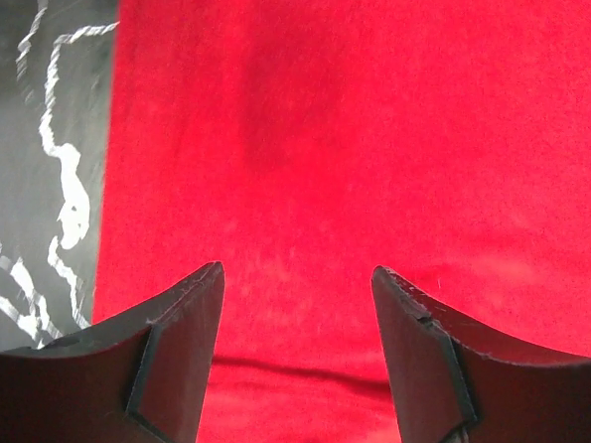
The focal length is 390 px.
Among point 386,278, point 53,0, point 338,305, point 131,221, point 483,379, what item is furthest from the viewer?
point 338,305

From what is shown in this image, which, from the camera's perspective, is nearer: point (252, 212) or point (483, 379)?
point (483, 379)

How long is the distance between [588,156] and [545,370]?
0.673 ft

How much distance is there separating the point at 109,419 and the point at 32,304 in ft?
0.632

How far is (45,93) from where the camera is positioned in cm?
17.3

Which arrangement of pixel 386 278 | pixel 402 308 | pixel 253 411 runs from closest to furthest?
1. pixel 402 308
2. pixel 386 278
3. pixel 253 411

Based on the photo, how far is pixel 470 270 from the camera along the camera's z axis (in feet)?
0.722

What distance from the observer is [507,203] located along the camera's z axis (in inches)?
8.12

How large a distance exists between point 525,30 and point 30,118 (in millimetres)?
229

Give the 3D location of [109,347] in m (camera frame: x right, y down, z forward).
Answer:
(-0.033, 0.022, 0.068)

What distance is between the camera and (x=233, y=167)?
0.192 m

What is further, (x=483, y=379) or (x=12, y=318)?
(x=12, y=318)

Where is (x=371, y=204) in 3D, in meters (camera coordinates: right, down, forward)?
(0.040, -0.009, 0.203)

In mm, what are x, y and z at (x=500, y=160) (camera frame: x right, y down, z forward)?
(106, -32, 197)

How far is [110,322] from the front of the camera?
0.088m

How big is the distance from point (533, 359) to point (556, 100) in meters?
0.174

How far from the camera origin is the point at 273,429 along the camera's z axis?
0.256 metres

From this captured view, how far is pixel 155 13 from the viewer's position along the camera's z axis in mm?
163

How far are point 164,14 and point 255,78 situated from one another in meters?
0.045

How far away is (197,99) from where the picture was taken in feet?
0.584

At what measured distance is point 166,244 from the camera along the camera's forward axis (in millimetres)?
206

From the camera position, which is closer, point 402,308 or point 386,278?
point 402,308

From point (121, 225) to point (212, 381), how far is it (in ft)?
0.358
